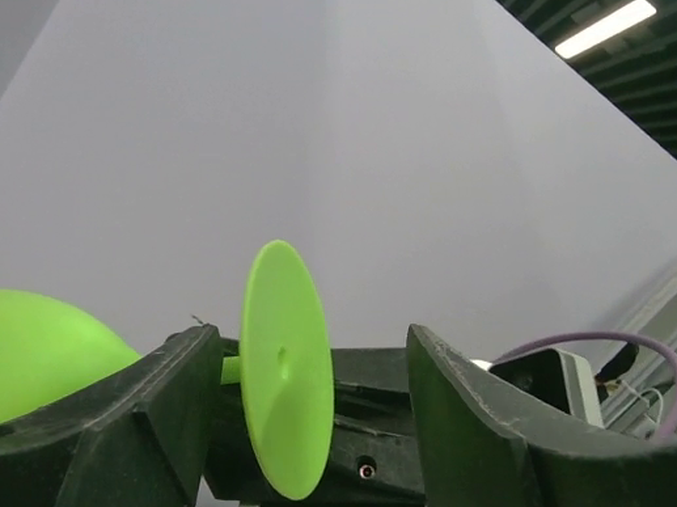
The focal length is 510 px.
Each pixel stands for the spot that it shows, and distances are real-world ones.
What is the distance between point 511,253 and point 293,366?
75.4 centimetres

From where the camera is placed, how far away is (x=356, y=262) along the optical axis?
2.757ft

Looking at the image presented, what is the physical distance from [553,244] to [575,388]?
0.686 meters

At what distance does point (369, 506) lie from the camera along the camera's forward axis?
0.681 feet

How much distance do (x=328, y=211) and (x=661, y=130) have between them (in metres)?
3.926

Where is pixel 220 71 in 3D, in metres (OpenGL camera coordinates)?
(-0.178, 0.274, -0.779)

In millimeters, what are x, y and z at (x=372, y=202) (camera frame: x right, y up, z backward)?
(54, 81, -823)

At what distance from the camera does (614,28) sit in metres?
3.063

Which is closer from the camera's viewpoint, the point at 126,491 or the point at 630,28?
the point at 126,491

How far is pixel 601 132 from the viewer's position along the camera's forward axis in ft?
2.666

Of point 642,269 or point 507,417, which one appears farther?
point 642,269

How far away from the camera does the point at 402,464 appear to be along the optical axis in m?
0.191

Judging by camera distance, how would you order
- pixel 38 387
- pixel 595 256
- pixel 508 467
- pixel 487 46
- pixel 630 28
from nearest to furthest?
pixel 508 467, pixel 38 387, pixel 487 46, pixel 595 256, pixel 630 28

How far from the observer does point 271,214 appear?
2.696 feet

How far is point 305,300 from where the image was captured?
0.555 ft

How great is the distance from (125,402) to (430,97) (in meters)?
0.779

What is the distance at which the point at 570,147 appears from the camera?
2.677 ft

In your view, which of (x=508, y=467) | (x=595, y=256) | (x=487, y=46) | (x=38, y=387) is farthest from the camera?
(x=595, y=256)

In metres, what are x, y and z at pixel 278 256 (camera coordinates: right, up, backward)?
(-0.018, -0.001, -0.150)

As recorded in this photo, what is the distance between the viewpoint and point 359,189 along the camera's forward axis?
81.9 centimetres

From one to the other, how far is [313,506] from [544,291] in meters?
0.738

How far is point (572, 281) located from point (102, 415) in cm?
88.9
